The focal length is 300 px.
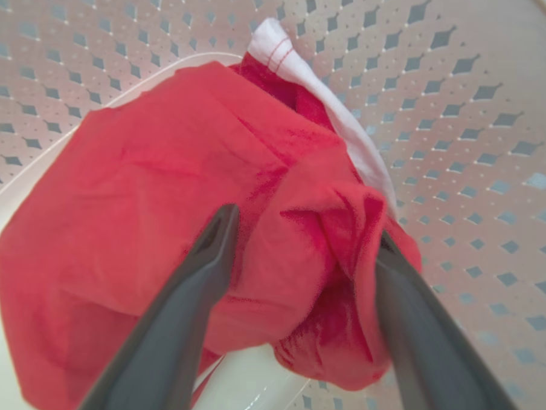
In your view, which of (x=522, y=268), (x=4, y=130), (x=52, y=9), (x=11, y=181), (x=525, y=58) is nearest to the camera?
(x=525, y=58)

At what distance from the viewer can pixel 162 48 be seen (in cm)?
16.0

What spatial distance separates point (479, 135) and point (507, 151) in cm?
1.0

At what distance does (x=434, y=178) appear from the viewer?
0.122m

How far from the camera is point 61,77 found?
0.471 feet

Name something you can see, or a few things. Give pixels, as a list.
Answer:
- clothing [160, 183]

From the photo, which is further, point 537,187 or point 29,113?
point 29,113

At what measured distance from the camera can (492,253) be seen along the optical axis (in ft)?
0.346

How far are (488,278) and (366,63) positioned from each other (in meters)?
0.098

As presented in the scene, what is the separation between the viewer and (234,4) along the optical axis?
0.132 meters

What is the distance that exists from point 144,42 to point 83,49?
2.8 centimetres

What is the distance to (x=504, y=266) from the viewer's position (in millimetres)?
101

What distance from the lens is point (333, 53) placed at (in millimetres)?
121

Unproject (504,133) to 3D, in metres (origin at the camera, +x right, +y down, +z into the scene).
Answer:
(0.077, -0.024, 0.089)

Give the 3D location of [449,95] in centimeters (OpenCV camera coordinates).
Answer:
(6.2, -3.9, 9.5)

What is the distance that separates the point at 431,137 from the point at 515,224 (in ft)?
0.146

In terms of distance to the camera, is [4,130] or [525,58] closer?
[525,58]

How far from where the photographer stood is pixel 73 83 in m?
0.150
